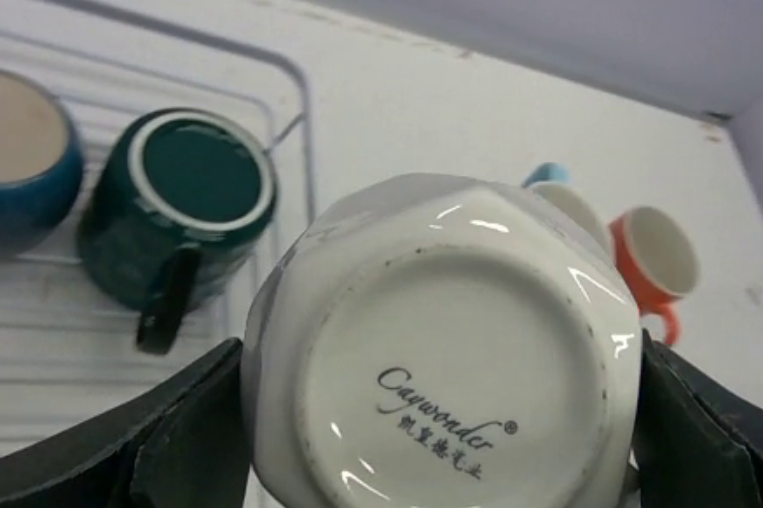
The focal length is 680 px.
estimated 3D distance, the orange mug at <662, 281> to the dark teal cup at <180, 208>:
38.5cm
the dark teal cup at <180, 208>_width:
7.8cm
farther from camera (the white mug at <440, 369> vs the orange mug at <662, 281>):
The orange mug
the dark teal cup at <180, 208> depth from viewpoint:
32.0cm
